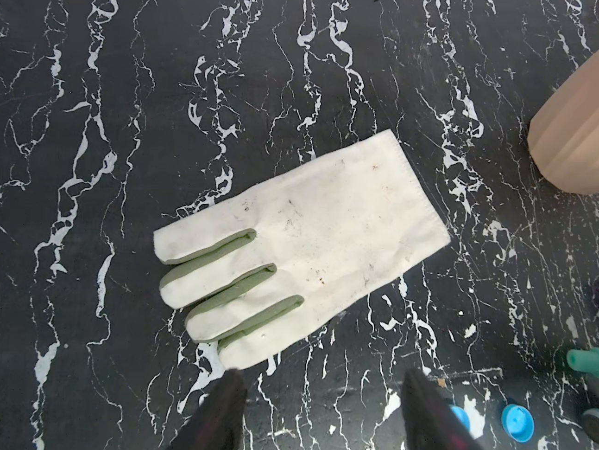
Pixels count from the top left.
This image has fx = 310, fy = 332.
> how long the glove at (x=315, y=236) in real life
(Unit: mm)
251 mm
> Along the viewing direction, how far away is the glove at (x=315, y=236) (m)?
0.290 m
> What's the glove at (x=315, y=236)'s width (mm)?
134 mm
